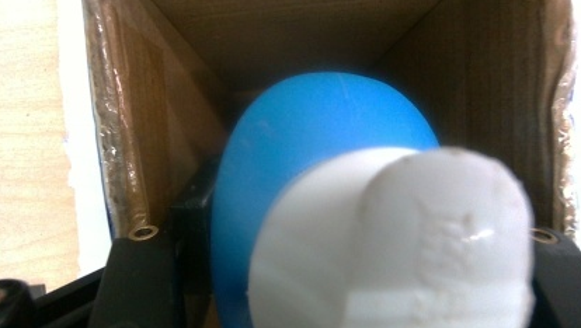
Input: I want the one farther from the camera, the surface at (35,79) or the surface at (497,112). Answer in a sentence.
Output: The surface at (35,79) is deeper.
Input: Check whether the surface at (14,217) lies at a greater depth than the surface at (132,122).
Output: yes
